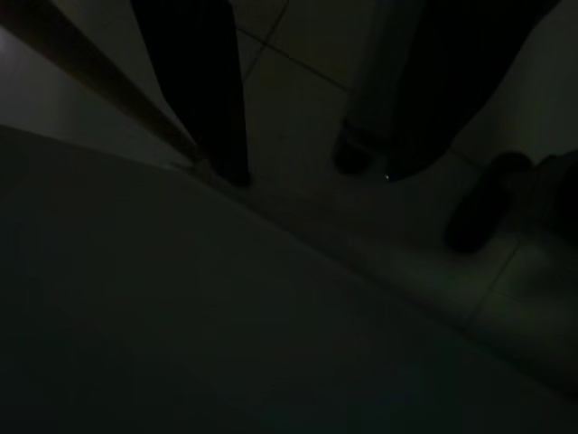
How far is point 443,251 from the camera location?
0.579 metres

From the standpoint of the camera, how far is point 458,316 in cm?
57.7

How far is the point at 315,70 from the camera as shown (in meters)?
0.609

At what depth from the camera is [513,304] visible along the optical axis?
577 mm

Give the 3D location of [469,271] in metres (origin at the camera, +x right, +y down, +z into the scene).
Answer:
(0.289, 0.094, 0.585)

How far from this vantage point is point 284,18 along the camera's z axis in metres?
0.608

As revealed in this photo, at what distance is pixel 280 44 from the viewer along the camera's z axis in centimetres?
60.9

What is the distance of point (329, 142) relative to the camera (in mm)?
615

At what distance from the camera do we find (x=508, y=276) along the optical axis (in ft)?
1.888

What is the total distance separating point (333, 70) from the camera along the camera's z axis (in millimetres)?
600
